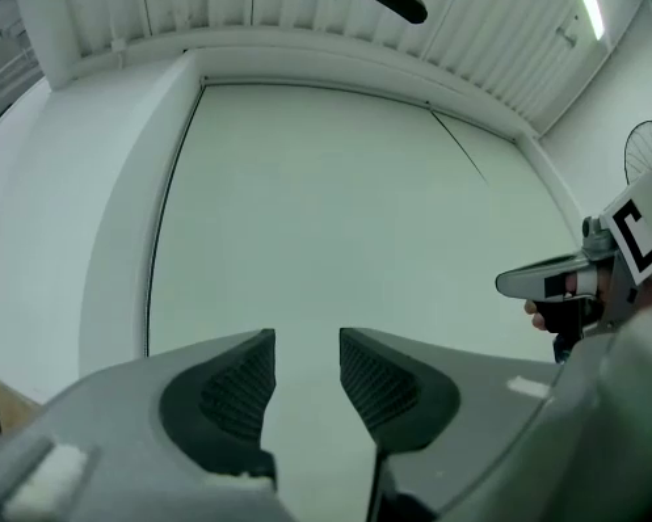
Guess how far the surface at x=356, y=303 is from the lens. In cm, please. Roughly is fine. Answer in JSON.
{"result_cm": 57}
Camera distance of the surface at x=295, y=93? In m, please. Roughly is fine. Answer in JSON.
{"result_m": 0.94}
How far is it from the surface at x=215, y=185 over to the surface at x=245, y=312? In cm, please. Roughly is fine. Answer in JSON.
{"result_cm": 45}
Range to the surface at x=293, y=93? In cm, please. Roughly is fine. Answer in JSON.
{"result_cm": 94}
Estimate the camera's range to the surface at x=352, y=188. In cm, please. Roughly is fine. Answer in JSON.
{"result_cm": 73}
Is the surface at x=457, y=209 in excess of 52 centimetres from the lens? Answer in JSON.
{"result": true}
